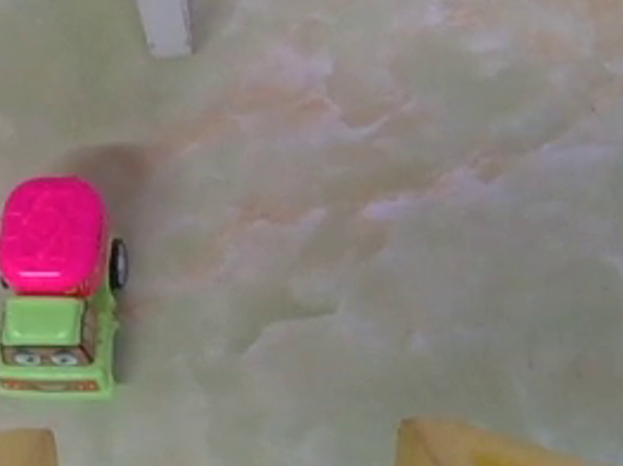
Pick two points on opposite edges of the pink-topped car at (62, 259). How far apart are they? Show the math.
Real size: about 5.3 cm
Opposite edges: (62, 178), (62, 393)
Size in pixels = 393 - 178 = 215 px
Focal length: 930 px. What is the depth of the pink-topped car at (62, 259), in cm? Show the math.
Depth = focal length * real size / size in pixels = 930 * 5.3 / 215 = 22.9 cm
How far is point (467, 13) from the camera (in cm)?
27.7
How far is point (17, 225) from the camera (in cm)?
22.3
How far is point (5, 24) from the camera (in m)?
0.28
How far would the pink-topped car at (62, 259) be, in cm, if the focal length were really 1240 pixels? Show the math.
Depth = focal length * real size / size in pixels = 1240 * 5.3 / 215 = 30.6 cm
